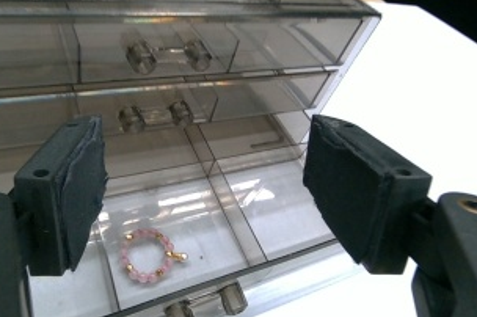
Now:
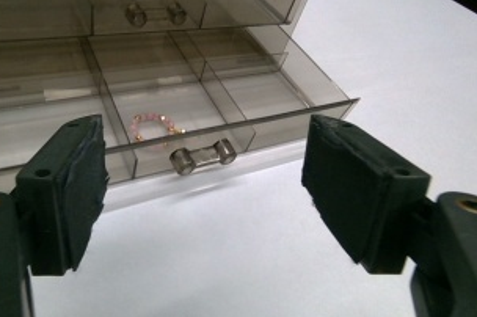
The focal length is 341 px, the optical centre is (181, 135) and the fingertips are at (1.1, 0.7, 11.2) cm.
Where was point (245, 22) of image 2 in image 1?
[263, 111]
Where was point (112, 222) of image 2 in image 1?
out of view
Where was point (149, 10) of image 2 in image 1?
[149, 111]
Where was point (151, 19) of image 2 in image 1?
[151, 121]
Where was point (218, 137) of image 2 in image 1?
[227, 282]
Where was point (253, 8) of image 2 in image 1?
[274, 96]
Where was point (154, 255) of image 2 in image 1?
out of view
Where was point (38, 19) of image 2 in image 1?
[14, 129]
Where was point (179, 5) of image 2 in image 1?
[185, 103]
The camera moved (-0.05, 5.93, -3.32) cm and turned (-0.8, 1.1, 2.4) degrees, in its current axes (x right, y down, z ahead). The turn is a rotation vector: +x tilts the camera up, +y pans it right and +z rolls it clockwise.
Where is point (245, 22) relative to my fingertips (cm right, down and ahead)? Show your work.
In image 1: (263, 111)
Lens distortion: small
Without the rotation = (263, 111) rotated by (0.8, -1.1, -2.4) degrees = (255, 103)
Parallax in y = 103 - 22 = 81 px
Pixels from centre = 103 - 135 = -32 px
Depth = (focal length · move down - pixels from centre · move ahead) / parallax = (341 · 5.93 - (-32) · (-3.32)) / 81 = (2022.13 - 106.24) / 81 = 1915.89 / 81 = 23.7 cm
Right of the camera = (x - centre x) · depth / focal length = (245 - 181) · 23.7 / 341 = 4.4 cm
Down from the camera = (y - centre y) · depth / focal length = (22 - 135) · 23.7 / 341 = -7.9 cm
From the fingertips = (right, down, depth) - fingertips = (4.4, -7.9, 23.7) - (1.1, 0.7, 11.2) = (3.3, -8.6, 12.5) cm
Between the fingers? no
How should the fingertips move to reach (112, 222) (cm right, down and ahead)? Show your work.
In image 1: out of view, so can't triangulate
Depth by eye ≈ 15.3 cm
Right of the camera = (x - centre x) · depth / focal length = (112 - 181) · 15.3 / 341 = -3.1 cm
Down from the camera = (y - centre y) · depth / focal length = (222 - 135) · 15.3 / 341 = 3.9 cm
From the fingertips = (right, down, depth) - fingertips = (-3.1, 3.9, 15.3) - (1.1, 0.7, 11.2) = (-4.2, 3.2, 4.1) cm
Between the fingers? no
